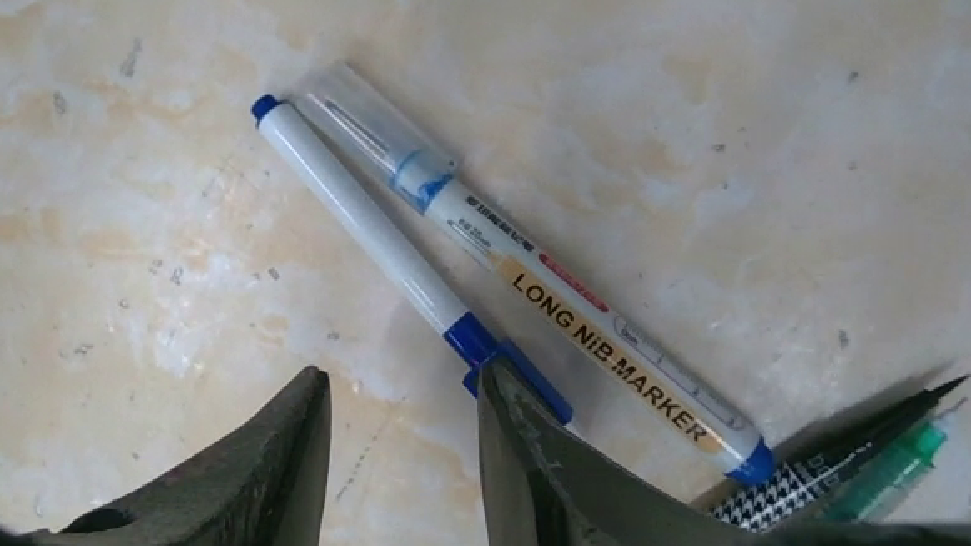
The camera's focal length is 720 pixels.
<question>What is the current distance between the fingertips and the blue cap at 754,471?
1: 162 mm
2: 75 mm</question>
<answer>2</answer>
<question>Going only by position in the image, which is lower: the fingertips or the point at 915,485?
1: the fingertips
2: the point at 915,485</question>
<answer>2</answer>
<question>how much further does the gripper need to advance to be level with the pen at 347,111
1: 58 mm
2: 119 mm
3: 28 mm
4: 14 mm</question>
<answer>1</answer>
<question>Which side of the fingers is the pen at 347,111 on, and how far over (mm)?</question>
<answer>14 mm left.</answer>
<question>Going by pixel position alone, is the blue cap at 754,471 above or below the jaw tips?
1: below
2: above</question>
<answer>1</answer>
